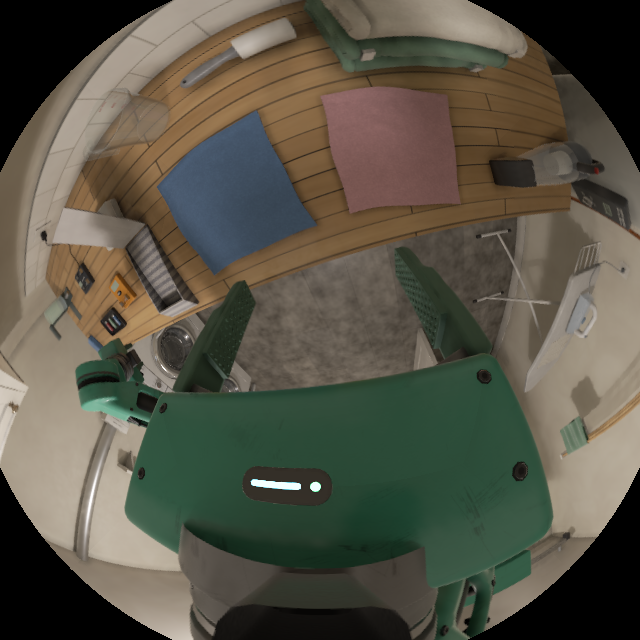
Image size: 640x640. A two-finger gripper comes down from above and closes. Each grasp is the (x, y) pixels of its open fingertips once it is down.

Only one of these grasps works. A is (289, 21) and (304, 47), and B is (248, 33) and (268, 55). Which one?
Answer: B

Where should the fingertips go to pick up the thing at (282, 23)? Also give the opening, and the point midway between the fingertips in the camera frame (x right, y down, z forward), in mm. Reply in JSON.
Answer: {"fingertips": [[229, 42], [250, 65]], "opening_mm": 86, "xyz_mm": [-138, -458, 127]}

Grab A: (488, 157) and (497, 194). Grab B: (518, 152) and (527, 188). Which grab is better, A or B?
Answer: B

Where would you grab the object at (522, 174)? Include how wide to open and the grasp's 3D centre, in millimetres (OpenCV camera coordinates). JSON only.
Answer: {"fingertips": [[514, 153], [522, 190]], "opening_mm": 83, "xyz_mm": [403, -300, 214]}

